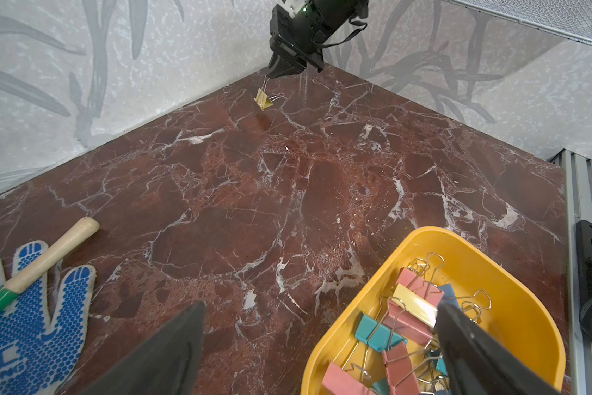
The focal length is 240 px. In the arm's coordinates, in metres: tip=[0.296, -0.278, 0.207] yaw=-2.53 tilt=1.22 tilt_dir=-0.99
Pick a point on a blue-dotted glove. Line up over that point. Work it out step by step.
Blue-dotted glove: at (38, 370)
Going straight down, the gripper lands at: (303, 368)
Gap right in the image: about -0.241 m
Gap up in the image: about 0.002 m
Image right, in the arm's axes = (cos(yaw), sin(yaw)) = (cos(-2.53), sin(-2.53)) = (-0.819, -0.574)
Image up, in the arm's axes = (-sin(yaw), cos(yaw)) = (0.574, -0.819)
Move = gap right * image right + gap up * image up = -0.241 * (-0.819, -0.574) + 0.002 * (0.574, -0.819) = (0.199, 0.137) m
New position = tip + move = (0.296, -0.278) + (0.199, 0.137) = (0.495, -0.141) m
Length of the move = sqrt(0.199^2 + 0.137^2) = 0.242 m
Already lined up (within 0.02 m)? 0.242 >= 0.02, so no
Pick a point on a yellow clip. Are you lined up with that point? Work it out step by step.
Yellow clip: at (419, 307)
Going straight down, the gripper lands at: (303, 368)
Gap right in the image: about 0.130 m
Gap up in the image: about 0.058 m
Image right, in the arm's axes = (cos(yaw), sin(yaw)) = (cos(-2.53), sin(-2.53)) = (-0.819, -0.574)
Image up, in the arm's axes = (-sin(yaw), cos(yaw)) = (0.574, -0.819)
Move = gap right * image right + gap up * image up = 0.130 * (-0.819, -0.574) + 0.058 * (0.574, -0.819) = (-0.073, -0.122) m
New position = tip + move = (0.296, -0.278) + (-0.073, -0.122) = (0.223, -0.400) m
Length of the move = sqrt((-0.073)^2 + (-0.122)^2) = 0.142 m
Lined up (within 0.02 m)? 0.142 >= 0.02, so no
